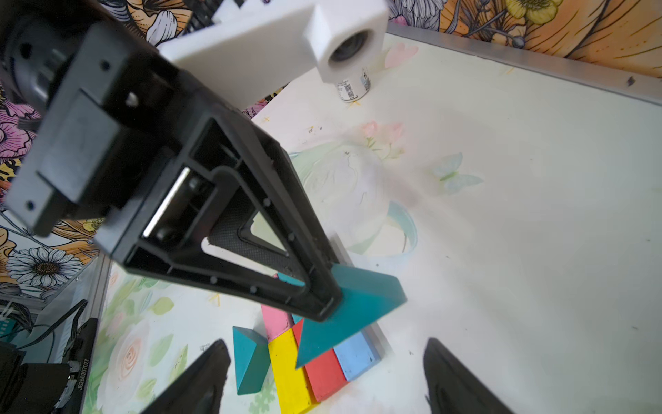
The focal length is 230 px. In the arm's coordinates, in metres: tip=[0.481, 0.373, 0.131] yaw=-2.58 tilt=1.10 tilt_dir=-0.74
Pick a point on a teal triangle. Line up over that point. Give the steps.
Teal triangle: at (359, 306)
Where the gripper would land: (396, 362)
Offset right in the picture ≈ 0.012 m (measured parallel to the ground, though from here the point appears left of the landing spot)
Offset up in the picture ≈ 0.016 m
Picture right, in the arm's axes = (cos(yaw), sin(yaw)) = (cos(-2.58), sin(-2.58)) = (-0.846, -0.533)
Picture up, in the arm's axes = (-sin(yaw), cos(yaw)) = (0.533, -0.846)
Move = offset right * picture right + offset up * picture up = 0.012 * (-0.846, -0.533) + 0.016 * (0.533, -0.846) = (-0.002, -0.020) m
New position = tip + move = (0.481, 0.373) + (-0.002, -0.020) = (0.479, 0.353) m
Length of the move = sqrt((-0.002)^2 + (-0.020)^2) = 0.02010 m
Already lined up (within 0.02 m)? 0.02010 >= 0.02, so no
